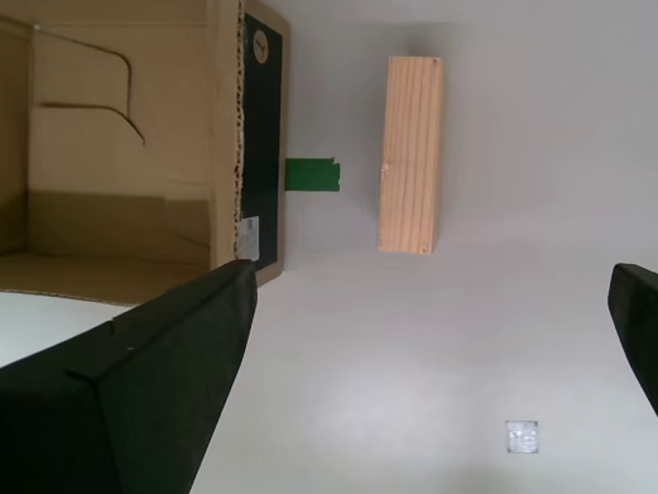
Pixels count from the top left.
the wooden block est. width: 3.6 centimeters
